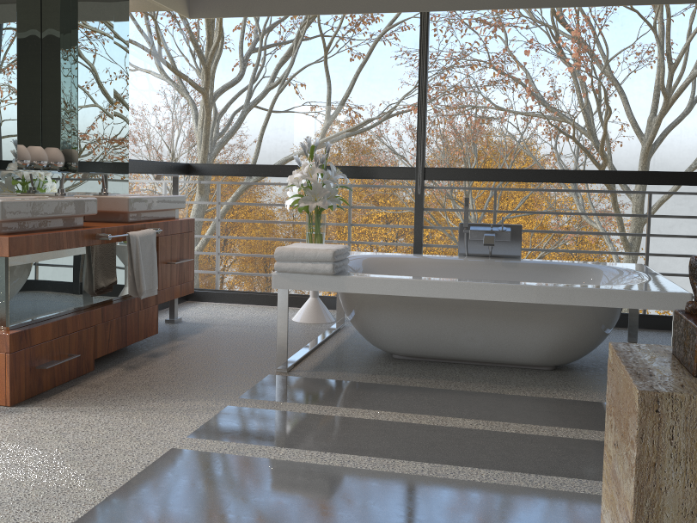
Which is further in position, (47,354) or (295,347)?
(295,347)

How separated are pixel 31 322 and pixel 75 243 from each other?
429 mm

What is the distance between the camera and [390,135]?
7.43m

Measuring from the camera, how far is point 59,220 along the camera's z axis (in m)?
3.61

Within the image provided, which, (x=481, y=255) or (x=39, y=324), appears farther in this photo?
(x=481, y=255)

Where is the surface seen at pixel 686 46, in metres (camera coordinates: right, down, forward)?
(7.08, -4.49, 15.95)

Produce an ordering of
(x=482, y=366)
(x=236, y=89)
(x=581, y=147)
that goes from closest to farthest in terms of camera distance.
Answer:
(x=482, y=366) < (x=236, y=89) < (x=581, y=147)

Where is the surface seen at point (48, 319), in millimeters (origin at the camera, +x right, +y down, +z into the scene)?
(-1369, 265, 3466)

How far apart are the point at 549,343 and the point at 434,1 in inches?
107

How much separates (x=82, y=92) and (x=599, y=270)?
3.18m

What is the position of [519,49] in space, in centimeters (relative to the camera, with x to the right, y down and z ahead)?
(162, -201, 718)

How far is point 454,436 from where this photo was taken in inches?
116

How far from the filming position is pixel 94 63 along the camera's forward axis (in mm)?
4437

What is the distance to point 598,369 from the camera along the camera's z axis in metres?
4.09

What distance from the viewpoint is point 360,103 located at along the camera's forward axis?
7.48 meters

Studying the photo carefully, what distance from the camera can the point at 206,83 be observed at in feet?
57.0

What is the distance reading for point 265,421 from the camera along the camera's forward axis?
3.06 m

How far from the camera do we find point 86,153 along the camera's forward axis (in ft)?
14.5

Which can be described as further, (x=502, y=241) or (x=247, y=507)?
(x=502, y=241)

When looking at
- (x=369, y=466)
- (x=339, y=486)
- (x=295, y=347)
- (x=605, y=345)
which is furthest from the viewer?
(x=605, y=345)

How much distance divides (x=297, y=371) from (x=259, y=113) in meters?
4.60

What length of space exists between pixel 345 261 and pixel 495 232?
1.33 m

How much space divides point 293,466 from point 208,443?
385 millimetres
